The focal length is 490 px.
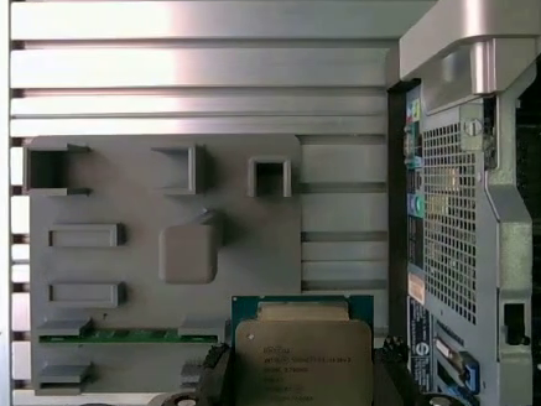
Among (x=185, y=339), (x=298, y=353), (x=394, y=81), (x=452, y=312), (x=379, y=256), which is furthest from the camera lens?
(x=379, y=256)

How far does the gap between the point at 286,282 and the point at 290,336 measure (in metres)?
0.246

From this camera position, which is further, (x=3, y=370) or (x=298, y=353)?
(x=3, y=370)

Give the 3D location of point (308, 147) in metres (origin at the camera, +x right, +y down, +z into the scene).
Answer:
(0.031, -0.045, 0.399)

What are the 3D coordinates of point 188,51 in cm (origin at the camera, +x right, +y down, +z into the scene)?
(-6.7, -12.4, 39.4)

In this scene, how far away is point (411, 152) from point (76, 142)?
0.261m

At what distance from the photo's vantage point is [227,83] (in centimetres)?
39.6

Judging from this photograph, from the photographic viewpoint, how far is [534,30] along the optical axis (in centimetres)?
22.7

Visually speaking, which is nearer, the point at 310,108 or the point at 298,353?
the point at 298,353

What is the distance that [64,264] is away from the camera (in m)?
0.395

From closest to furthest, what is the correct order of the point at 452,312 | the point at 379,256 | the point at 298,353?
1. the point at 298,353
2. the point at 452,312
3. the point at 379,256

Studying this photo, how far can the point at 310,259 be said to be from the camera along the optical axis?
0.404m

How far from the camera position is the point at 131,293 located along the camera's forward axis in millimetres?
399

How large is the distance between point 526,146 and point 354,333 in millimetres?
296

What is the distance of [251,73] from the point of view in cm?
39.5

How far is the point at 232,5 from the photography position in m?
0.392

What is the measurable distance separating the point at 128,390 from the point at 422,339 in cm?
23.8

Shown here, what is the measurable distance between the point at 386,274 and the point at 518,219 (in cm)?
18.1

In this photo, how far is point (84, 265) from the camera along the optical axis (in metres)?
0.396

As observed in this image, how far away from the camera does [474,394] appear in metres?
0.262

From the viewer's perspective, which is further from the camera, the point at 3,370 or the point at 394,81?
the point at 3,370

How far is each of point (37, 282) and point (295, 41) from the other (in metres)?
0.285

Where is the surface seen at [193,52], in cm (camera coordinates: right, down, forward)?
(-6.3, -12.3, 39.4)
